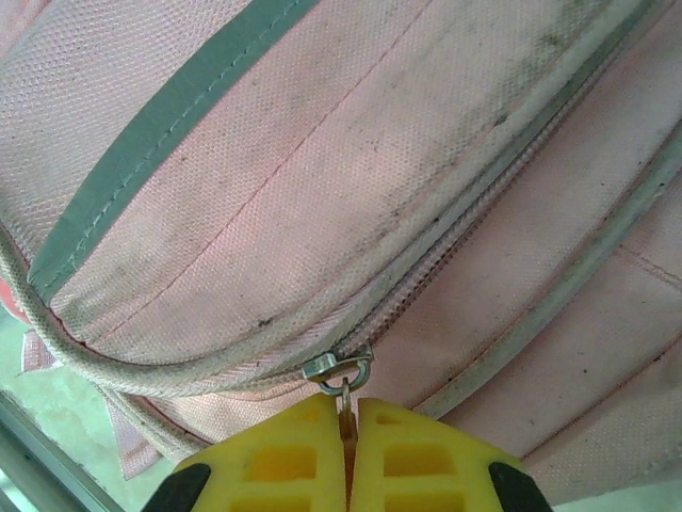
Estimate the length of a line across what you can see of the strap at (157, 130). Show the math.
Actual size ~ 1.2 cm
Opposite edges: (138, 113), (176, 147)
Size in the image = sqrt((176 - 138)**2 + (147 - 113)**2) = 51 px
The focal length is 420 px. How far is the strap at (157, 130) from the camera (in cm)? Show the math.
Distance = focal length * actual size / size in the image = 420 * 1.2 / 51 = 9.9 cm
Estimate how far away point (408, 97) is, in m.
0.089
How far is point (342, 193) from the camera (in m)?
0.092
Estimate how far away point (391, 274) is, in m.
0.089
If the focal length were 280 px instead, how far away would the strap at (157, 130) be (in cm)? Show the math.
Distance = focal length * actual size / size in the image = 280 * 1.2 / 51 = 6.6 cm
